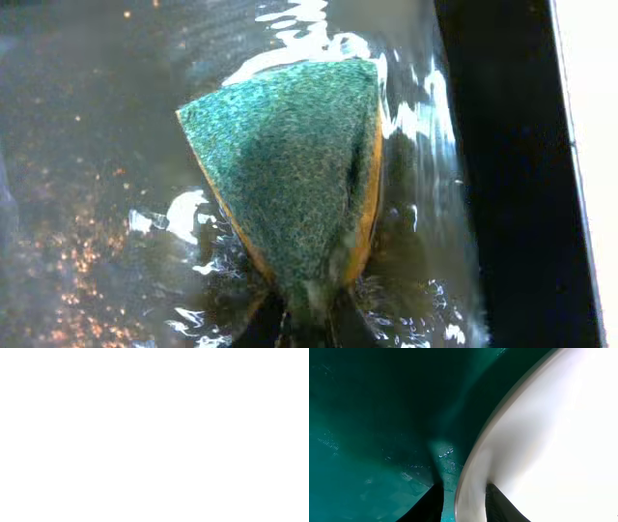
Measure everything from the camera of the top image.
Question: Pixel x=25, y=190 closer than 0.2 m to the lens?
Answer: yep

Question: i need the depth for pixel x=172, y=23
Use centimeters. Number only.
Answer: 10.1

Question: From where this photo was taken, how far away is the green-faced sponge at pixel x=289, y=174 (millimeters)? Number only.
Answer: 93

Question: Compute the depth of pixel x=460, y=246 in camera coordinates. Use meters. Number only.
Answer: 0.100

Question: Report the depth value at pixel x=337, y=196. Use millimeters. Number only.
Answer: 90

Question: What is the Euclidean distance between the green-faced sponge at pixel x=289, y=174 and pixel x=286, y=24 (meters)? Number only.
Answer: 0.050

